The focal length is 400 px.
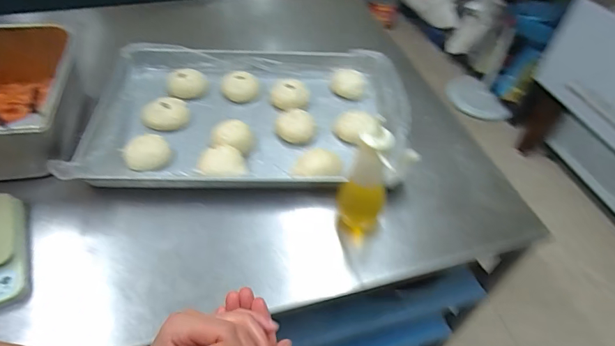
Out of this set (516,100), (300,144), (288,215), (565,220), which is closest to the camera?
(288,215)

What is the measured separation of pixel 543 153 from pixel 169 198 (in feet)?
6.618

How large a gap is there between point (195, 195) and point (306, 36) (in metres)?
0.588

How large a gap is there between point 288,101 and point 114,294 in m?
0.519

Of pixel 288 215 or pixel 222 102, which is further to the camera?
pixel 222 102

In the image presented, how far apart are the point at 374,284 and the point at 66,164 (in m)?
0.558

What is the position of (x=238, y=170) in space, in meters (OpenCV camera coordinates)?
(-0.128, -0.005, 0.745)

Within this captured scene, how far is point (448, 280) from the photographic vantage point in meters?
0.776

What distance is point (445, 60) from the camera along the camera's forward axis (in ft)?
8.507

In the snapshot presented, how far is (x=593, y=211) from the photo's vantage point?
1847 mm

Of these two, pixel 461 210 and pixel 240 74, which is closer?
pixel 461 210

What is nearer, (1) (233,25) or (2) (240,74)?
(2) (240,74)

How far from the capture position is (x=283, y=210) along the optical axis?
753 mm

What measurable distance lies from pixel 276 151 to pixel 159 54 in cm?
45.1

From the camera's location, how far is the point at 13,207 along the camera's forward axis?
0.669m

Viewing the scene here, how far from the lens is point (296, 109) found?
861mm

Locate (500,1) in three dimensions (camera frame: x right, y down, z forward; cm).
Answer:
(104.9, -93.2, 218.9)

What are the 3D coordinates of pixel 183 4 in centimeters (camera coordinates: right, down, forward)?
(-44.3, -60.3, 144.5)

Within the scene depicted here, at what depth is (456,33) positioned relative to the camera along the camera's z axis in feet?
8.196

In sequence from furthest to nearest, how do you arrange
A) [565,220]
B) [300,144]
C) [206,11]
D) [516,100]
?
[516,100] → [565,220] → [206,11] → [300,144]

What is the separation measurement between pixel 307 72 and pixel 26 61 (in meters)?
0.644

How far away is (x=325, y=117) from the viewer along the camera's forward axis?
0.898m

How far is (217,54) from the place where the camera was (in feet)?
3.248
